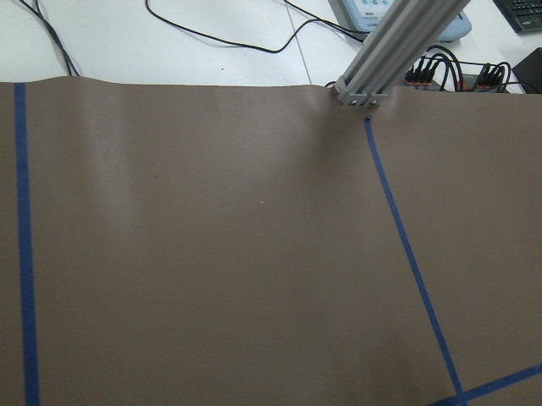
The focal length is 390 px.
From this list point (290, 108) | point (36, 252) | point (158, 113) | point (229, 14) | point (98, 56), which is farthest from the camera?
point (229, 14)

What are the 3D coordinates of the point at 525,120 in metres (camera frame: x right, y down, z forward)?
(0.420, -0.139, 0.646)

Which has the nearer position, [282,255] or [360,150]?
[282,255]

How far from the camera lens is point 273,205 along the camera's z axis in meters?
0.438

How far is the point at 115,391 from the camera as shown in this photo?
1.070ft

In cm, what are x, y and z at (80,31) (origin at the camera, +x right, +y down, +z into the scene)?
(-27.7, -25.2, 56.8)

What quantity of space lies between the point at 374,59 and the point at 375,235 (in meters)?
0.204

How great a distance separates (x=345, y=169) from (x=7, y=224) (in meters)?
0.362

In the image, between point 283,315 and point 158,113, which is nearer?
point 283,315

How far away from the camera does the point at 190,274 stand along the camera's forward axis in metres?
0.381

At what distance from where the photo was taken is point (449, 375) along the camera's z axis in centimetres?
42.8

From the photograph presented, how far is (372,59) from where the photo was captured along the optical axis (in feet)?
1.483

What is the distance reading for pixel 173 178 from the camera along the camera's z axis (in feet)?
1.355

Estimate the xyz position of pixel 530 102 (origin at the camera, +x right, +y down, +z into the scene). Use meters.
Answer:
(0.443, -0.175, 0.669)

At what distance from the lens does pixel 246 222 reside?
1.379ft

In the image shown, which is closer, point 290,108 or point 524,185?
point 290,108

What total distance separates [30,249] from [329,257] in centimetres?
29.2

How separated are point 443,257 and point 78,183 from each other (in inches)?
16.60

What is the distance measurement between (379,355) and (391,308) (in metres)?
0.054

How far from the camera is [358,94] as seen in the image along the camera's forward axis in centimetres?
50.8

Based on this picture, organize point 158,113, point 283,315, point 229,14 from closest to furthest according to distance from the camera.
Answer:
point 283,315, point 158,113, point 229,14

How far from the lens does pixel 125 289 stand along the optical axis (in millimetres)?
358
